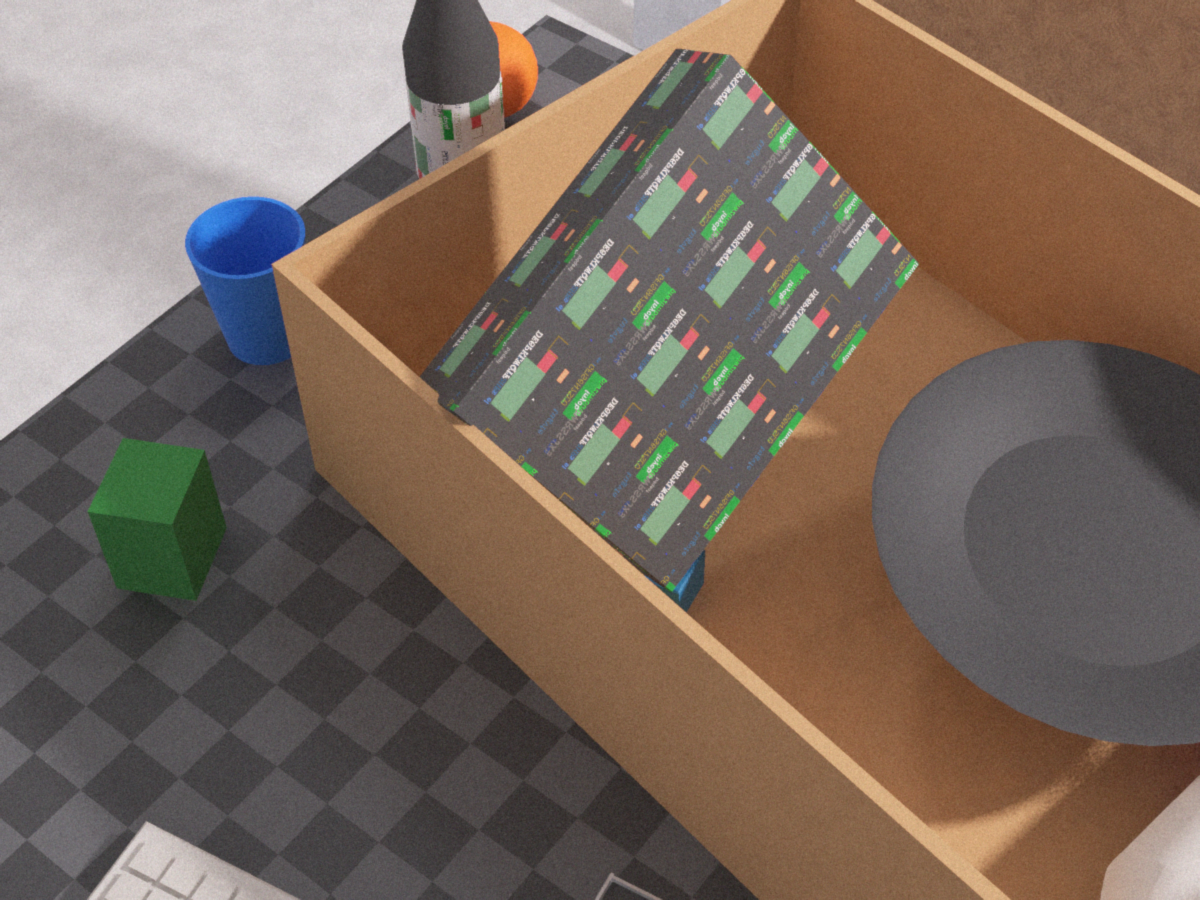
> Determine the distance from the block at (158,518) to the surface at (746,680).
35.7 centimeters
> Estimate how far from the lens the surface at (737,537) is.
101.5 centimeters
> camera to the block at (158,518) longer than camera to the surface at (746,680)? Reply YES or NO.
YES
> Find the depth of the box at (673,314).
88.9 centimeters
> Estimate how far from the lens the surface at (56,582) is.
100.4 centimeters
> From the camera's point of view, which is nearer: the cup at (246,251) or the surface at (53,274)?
the cup at (246,251)
